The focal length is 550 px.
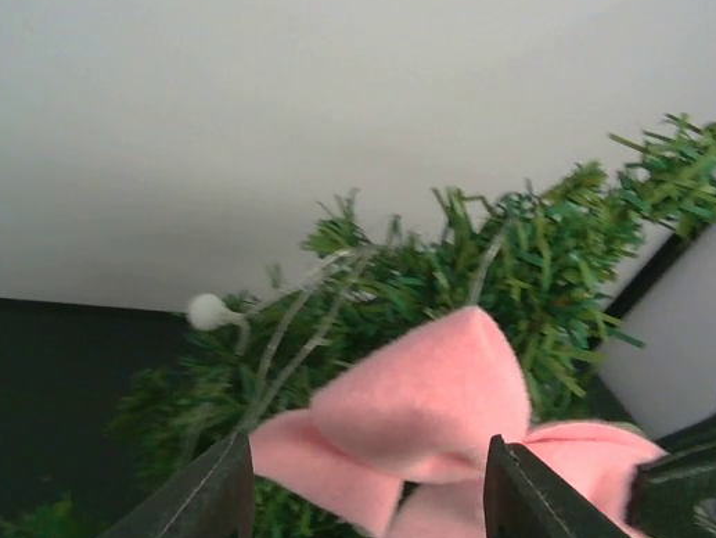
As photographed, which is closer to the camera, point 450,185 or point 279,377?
point 279,377

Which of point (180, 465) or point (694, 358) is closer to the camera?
point (180, 465)

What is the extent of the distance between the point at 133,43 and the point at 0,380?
31.6 cm

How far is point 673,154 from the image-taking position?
6.71 inches

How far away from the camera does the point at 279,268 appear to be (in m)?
0.663

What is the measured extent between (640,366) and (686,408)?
9.9 centimetres

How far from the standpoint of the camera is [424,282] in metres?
0.191

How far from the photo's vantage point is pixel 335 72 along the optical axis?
0.527 m

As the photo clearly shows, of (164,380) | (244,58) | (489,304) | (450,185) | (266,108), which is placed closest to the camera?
(489,304)

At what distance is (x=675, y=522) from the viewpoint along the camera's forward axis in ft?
0.432

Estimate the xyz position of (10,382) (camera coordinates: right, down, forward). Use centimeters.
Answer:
(-31.0, 10.1, 48.4)

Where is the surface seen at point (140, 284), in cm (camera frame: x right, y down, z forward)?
(-24.5, 1.8, 61.6)

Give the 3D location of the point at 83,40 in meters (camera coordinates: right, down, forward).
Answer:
(-0.222, -0.184, 0.444)

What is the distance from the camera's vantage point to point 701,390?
832 millimetres

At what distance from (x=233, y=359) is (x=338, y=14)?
0.390 m

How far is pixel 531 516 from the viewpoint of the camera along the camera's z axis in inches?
2.69

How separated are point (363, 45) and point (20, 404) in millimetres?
448

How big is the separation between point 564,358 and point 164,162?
463 mm

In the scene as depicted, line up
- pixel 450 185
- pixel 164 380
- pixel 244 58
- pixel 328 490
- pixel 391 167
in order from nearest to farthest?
1. pixel 328 490
2. pixel 164 380
3. pixel 244 58
4. pixel 391 167
5. pixel 450 185

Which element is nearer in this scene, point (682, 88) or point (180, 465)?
point (180, 465)

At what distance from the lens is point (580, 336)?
0.161 m

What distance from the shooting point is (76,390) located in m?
0.504

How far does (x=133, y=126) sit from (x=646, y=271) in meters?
0.824
